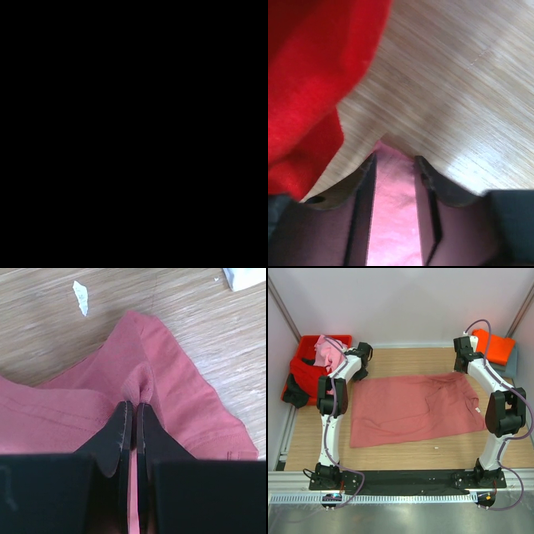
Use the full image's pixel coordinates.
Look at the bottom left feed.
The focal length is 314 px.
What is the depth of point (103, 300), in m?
0.264
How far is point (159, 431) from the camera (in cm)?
10.6
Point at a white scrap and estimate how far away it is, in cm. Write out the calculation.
Location: (80, 297)
Opposite edges: (77, 280), (87, 311)
Apparent size = sqrt((87 - 77)^2 + (311 - 280)^2) = 33 px
Physical size: about 2.7 cm
Depth = focal length * physical size / apparent size = 314 * 2.7 / 33 = 25.7 cm
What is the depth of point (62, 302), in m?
0.261
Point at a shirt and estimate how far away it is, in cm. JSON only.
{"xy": [45, 414], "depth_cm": 23.2}
